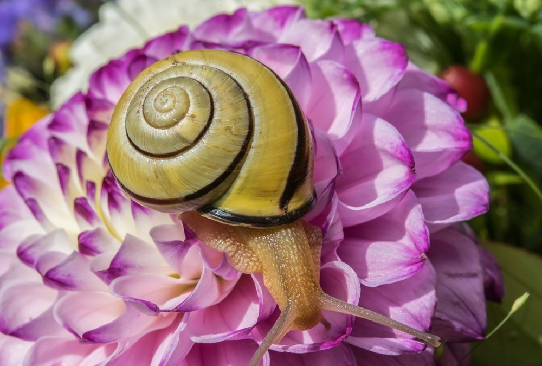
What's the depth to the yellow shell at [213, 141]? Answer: It's about 3.2 in away.
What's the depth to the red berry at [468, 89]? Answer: It's about 4.5 in away.
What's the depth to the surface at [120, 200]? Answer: It's about 3.5 in away.
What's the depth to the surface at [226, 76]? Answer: It's about 3.3 in away.
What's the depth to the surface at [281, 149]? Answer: It's about 3.2 in away.
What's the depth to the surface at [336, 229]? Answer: It's about 3.3 in away.
